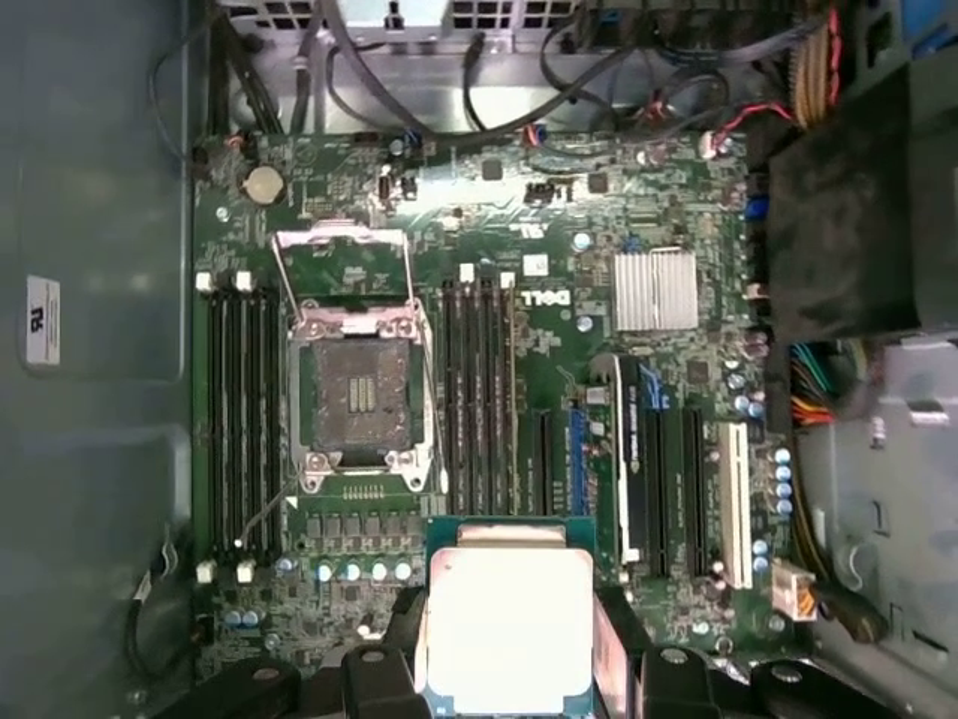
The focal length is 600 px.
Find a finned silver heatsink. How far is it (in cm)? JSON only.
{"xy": [654, 291], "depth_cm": 31.7}
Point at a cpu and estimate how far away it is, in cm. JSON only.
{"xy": [505, 628], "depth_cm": 15.2}
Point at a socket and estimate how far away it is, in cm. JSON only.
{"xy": [358, 393], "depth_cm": 31.5}
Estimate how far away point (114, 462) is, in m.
0.250
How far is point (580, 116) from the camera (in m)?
0.341
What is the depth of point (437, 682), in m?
0.154
